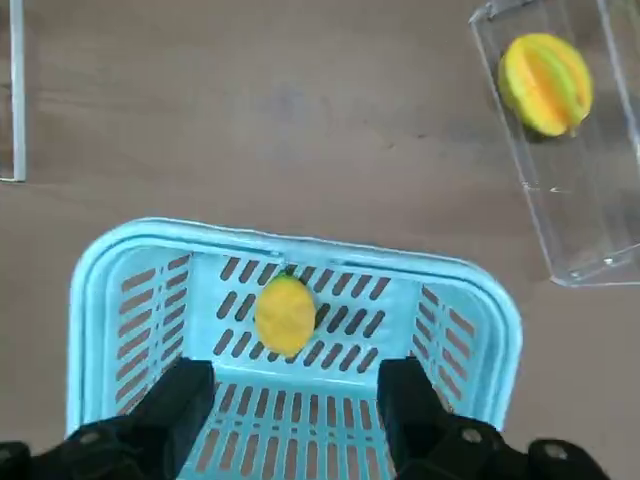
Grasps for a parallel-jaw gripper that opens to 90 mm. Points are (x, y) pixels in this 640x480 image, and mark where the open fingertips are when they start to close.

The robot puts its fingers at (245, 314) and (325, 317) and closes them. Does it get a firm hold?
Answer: No

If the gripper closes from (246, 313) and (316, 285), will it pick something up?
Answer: Yes

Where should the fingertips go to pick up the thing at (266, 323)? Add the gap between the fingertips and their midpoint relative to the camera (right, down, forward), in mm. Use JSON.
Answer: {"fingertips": [[259, 283], [312, 339]], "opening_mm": 87, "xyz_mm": [-41, 75, 428]}

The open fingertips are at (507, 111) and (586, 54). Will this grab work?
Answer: Yes

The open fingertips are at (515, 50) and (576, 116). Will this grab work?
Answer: No

